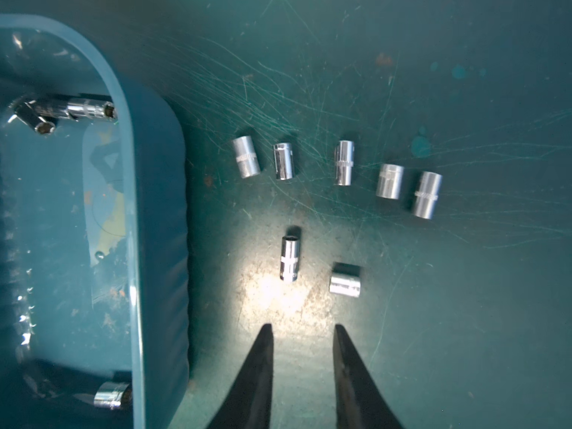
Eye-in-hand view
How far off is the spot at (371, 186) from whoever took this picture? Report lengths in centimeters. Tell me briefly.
It's 15.9 centimeters away.
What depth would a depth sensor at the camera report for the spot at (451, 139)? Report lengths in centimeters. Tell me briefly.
I'd estimate 14.9 centimeters.
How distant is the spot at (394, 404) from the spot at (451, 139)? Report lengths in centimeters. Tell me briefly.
17.0 centimeters
